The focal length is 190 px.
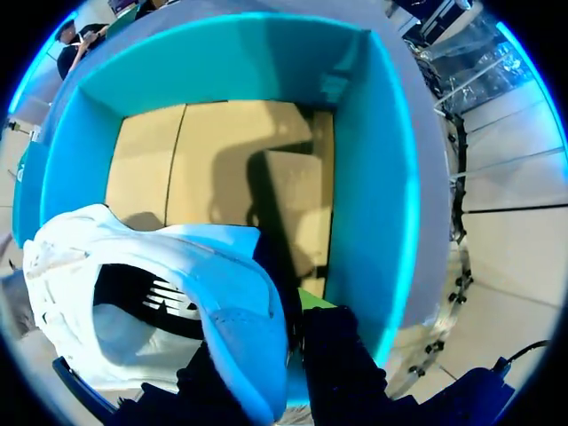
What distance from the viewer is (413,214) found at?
0.08m

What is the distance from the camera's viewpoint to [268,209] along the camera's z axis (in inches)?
8.48

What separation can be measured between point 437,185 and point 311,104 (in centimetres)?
24.4

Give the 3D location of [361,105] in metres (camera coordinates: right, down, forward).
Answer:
(0.071, -0.100, 0.136)

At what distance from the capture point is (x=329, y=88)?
0.18m

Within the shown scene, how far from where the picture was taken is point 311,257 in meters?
0.22

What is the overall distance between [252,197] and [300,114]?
0.413ft

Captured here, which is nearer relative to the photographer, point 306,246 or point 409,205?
point 409,205

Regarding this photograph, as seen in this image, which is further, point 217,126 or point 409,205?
point 217,126

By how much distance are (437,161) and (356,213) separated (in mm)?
240

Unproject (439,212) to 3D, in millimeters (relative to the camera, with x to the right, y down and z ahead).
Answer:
(261, -7, 231)

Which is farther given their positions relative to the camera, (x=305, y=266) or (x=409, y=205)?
(x=305, y=266)

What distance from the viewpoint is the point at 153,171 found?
8.33 inches

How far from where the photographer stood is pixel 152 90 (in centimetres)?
16.4

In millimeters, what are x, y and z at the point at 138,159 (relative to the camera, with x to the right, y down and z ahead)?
(-217, -87, 211)

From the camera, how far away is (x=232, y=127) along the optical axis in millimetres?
217

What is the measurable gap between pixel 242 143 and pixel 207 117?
7.0cm

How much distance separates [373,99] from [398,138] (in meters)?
0.05

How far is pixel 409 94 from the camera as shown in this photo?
0.773ft

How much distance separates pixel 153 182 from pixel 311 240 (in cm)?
22.4

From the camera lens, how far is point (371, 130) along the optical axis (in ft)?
0.40
